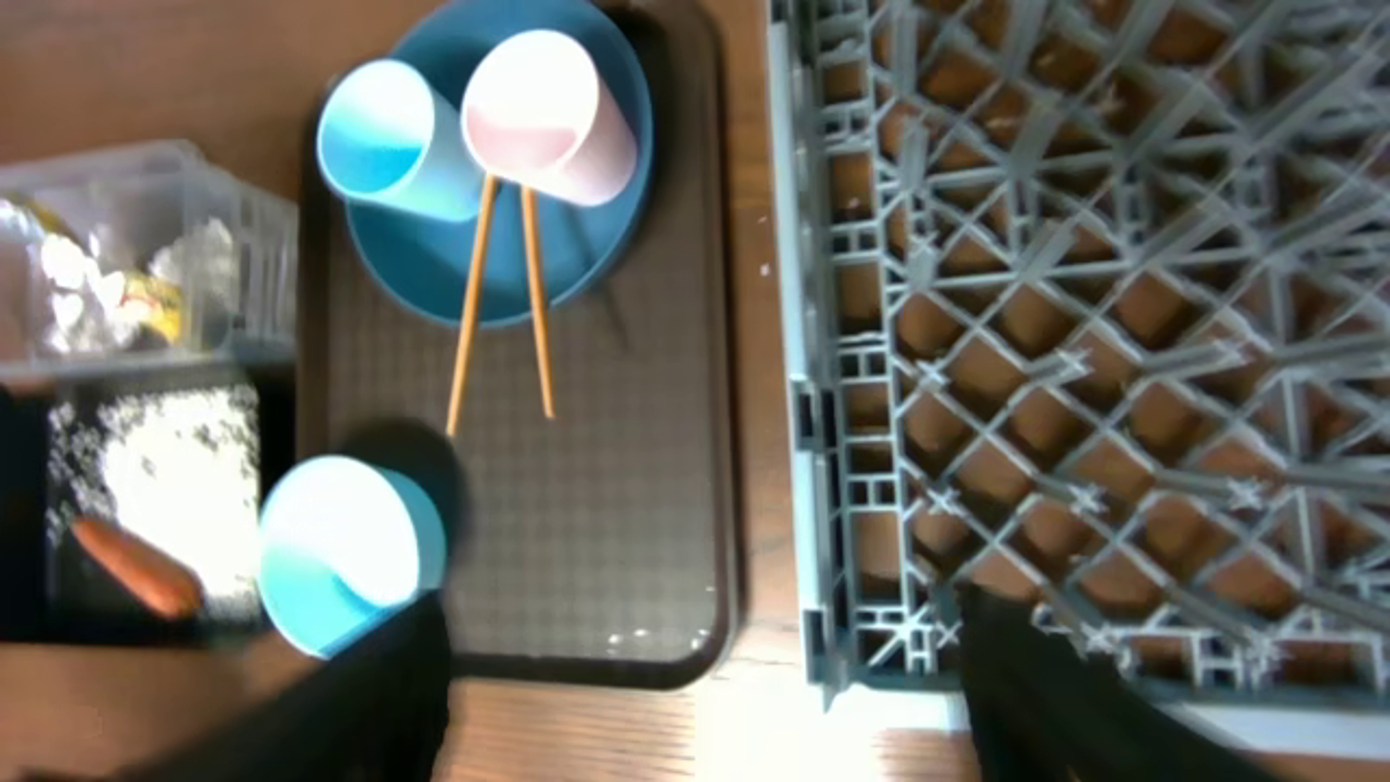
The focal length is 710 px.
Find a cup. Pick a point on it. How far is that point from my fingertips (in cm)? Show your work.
Where the fingertips would meet: pixel (686, 646), depth ≈ 9.5 cm
Cup: pixel (387, 170), depth ≈ 41.1 cm
Ahead = object depth - fingertip depth = 41.1 - 9.5 = 31.6 cm
Right of the fingertips ≈ -17.6 cm
Down from the fingertips ≈ -16.2 cm
Distance = sqrt(ahead^2 + right^2 + down^2) = sqrt(31.6^2 + (-17.6)^2 + (-16.2)^2) = 39.6 cm
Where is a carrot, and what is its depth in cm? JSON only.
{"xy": [166, 587], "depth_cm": 48.7}
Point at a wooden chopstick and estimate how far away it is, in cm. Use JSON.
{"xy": [474, 285], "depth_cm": 40.0}
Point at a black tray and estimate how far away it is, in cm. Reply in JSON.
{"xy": [591, 572], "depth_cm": 42.1}
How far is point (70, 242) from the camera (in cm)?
45.3
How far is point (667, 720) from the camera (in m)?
0.41
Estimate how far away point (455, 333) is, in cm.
45.8
